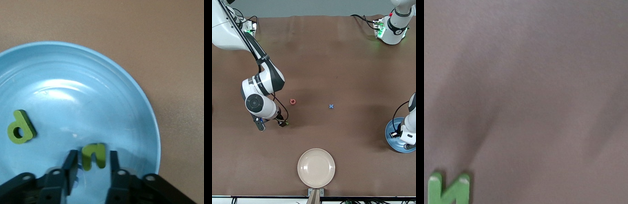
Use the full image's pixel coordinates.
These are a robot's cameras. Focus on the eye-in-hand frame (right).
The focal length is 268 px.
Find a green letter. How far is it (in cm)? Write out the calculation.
Position in the image: (449, 196)
Edges: (427, 194), (469, 195)
Size in pixels = sqrt((469 - 427)^2 + (195 - 194)^2) = 42 px
Physical size: about 3.1 cm
Depth = focal length * physical size / size in pixels = 268 * 3.1 / 42 = 19.8 cm
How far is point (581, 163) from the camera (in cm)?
20.4
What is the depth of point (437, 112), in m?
0.185
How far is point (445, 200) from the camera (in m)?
0.197
